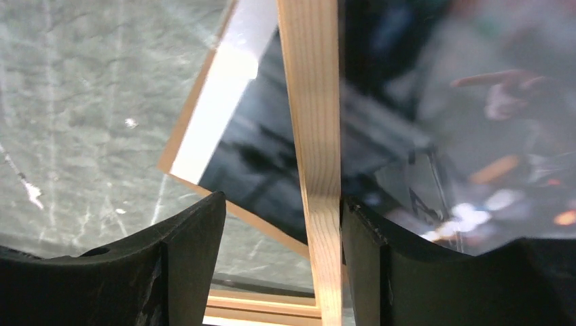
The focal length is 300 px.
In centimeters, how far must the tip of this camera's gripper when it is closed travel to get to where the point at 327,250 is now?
3.6

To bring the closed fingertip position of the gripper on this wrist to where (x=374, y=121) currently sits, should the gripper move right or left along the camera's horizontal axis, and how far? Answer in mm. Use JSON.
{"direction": "right", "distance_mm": 41}

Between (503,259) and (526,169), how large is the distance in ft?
0.369

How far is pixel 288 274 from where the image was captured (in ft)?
0.732

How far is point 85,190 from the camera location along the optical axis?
0.717ft

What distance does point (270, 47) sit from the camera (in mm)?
116

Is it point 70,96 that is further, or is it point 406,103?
point 70,96

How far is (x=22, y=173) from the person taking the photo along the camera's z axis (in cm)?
22.5

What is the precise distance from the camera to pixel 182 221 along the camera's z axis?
0.326 feet

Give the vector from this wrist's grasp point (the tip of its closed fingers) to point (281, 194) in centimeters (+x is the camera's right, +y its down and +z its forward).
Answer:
(-0.1, 0.0, 1.7)

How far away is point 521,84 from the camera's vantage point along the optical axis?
104 mm

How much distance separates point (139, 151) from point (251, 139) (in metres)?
0.079

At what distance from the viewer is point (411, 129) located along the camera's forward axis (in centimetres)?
12.4

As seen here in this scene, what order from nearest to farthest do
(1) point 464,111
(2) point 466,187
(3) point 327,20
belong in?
(3) point 327,20 < (1) point 464,111 < (2) point 466,187

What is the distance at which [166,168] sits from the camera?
179mm

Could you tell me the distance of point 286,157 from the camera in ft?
0.486

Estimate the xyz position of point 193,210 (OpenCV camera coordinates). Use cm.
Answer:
(-3.8, 1.9, 11.2)

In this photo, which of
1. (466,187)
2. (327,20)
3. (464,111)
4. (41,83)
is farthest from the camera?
(41,83)

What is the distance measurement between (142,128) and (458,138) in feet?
0.525

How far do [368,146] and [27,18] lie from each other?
17.2cm

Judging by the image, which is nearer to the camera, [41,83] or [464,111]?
[464,111]

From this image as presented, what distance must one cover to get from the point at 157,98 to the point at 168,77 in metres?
0.016

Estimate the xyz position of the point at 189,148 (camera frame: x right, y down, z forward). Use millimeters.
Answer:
(-56, -7, 160)

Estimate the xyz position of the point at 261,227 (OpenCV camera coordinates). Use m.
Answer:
(-0.021, 0.042, 0.189)

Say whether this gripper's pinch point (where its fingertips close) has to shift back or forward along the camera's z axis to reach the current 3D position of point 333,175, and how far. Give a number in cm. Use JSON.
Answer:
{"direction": "back", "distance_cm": 2.5}

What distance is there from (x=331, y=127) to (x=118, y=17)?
0.345ft
